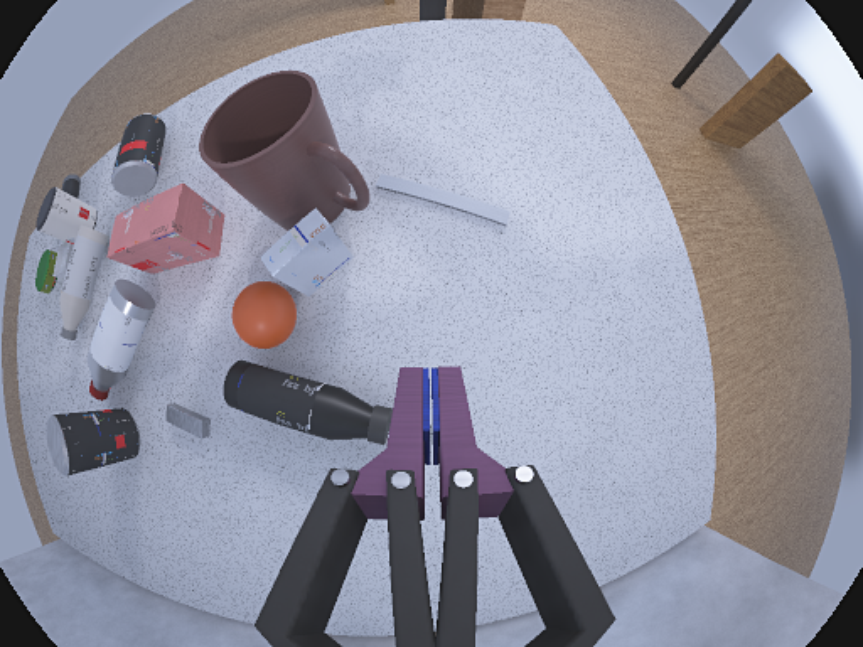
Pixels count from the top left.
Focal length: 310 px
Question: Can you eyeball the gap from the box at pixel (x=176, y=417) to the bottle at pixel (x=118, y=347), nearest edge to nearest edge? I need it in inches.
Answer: Approximately 3 inches.

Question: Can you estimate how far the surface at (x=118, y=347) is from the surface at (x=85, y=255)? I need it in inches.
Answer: Approximately 7 inches.

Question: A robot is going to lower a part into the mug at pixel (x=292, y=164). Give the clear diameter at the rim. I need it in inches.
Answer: Approximately 3 inches.

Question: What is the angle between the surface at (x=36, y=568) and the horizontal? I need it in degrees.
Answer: Approximately 90°.

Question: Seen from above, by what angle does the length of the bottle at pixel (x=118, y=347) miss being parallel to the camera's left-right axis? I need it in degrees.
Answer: Approximately 54°.

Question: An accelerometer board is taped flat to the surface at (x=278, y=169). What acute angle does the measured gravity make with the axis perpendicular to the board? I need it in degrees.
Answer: Approximately 90°.

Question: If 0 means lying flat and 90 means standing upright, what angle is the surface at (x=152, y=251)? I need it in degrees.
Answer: Approximately 90°.

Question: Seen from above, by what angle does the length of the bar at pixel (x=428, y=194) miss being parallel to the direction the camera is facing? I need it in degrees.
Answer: Approximately 75°.

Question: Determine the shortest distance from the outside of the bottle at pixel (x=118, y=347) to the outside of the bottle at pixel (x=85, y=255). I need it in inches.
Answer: Approximately 4 inches.

